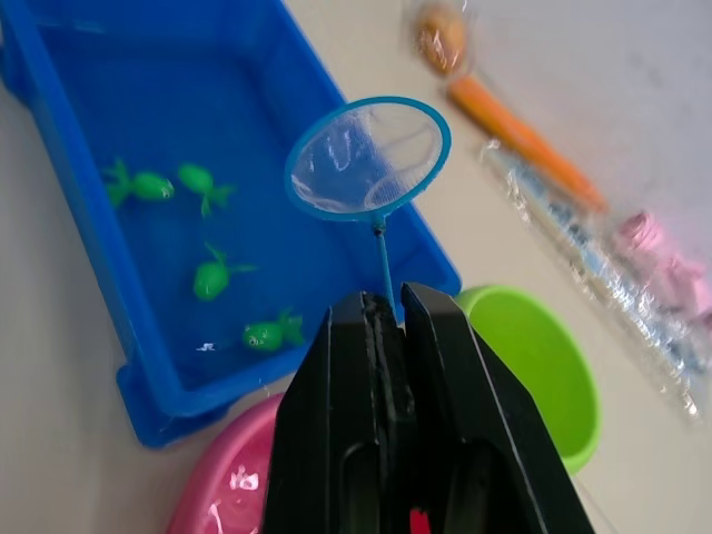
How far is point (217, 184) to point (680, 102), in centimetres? 59.6
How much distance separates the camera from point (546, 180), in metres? 0.547
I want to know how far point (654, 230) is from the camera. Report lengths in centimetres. 55.3
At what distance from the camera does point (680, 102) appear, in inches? 21.8
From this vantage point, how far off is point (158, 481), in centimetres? 19.9
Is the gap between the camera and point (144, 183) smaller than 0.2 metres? No
